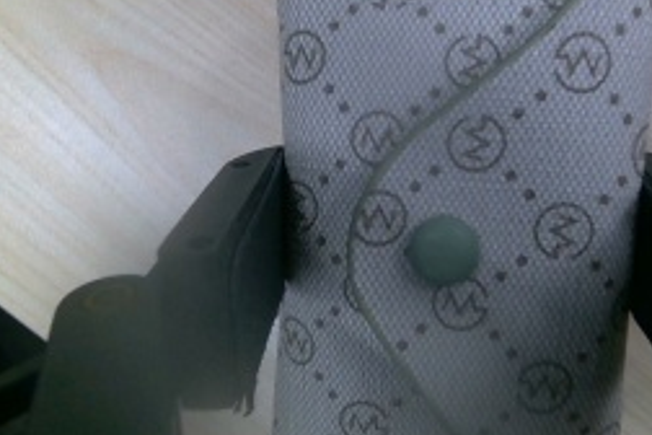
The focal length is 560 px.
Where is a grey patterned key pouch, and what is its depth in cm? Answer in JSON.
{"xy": [467, 84], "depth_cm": 7.6}
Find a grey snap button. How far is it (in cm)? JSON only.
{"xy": [443, 247], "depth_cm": 7.7}
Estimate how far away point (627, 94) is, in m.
0.07
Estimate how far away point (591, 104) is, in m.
0.07
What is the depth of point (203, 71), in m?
0.13
